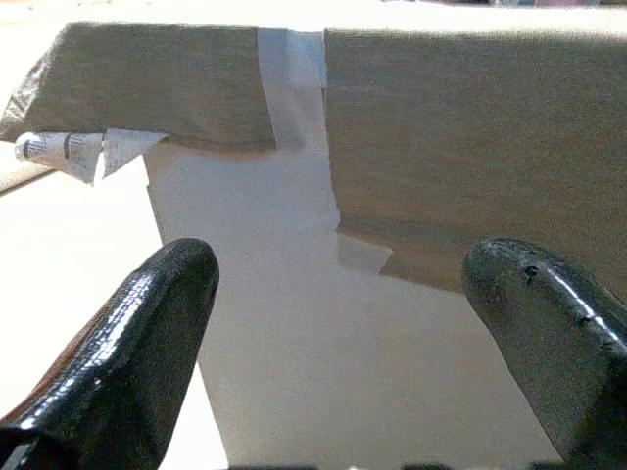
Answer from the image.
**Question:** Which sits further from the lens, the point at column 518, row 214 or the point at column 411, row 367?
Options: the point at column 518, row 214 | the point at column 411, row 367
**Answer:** the point at column 411, row 367

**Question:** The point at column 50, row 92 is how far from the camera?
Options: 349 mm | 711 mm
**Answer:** 349 mm

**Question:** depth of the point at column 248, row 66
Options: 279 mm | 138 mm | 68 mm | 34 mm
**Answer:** 279 mm

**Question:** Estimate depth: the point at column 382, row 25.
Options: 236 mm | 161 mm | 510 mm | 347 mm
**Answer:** 236 mm

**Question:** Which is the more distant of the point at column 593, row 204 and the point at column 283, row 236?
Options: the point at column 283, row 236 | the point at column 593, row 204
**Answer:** the point at column 283, row 236

